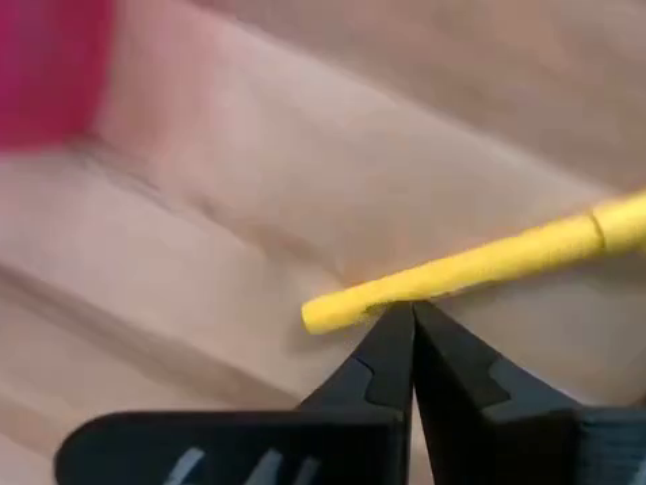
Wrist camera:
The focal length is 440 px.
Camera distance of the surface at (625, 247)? Its depth is about 0.098 metres.
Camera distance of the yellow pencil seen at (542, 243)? Its depth is about 0.101 metres.
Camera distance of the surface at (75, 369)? Its depth is about 0.148 metres.
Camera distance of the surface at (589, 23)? Its depth is about 0.093 metres.
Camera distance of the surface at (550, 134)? Its depth is about 0.100 metres.
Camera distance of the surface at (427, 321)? Its depth is about 0.089 metres.
